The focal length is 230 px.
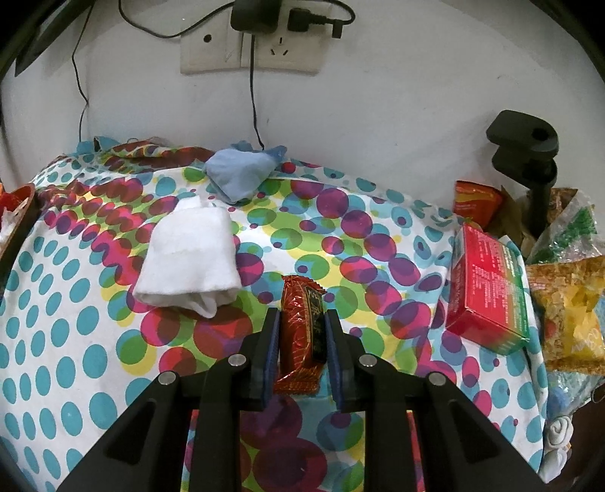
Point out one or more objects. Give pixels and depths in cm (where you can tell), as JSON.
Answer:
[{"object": "dotted cloth", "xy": [68, 341]}, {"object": "red snack packet", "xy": [302, 333], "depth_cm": 10.5}, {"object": "white folded cloth", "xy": [189, 257], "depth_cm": 11.2}]

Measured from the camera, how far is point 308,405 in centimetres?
10.6

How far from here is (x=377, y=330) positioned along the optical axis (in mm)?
139

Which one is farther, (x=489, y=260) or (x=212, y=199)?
(x=212, y=199)

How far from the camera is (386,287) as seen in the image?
0.535 ft

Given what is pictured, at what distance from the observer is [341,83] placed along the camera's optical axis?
0.614ft

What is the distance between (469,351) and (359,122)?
239 mm

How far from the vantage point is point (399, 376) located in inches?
2.70

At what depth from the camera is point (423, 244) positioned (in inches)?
7.72

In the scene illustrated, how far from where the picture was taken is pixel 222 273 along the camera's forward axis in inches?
4.51

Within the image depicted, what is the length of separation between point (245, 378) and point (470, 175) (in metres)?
0.30

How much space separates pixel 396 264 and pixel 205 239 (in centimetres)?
14.4

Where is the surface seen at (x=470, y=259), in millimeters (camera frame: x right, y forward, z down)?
(137, 153, 2)

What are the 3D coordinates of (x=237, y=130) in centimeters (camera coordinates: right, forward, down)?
(-7.9, 24.7, -15.5)

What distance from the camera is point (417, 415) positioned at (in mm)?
62

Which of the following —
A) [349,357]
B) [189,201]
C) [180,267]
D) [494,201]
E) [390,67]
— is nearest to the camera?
[349,357]

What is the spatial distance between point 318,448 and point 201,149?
301 mm

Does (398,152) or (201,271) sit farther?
(398,152)
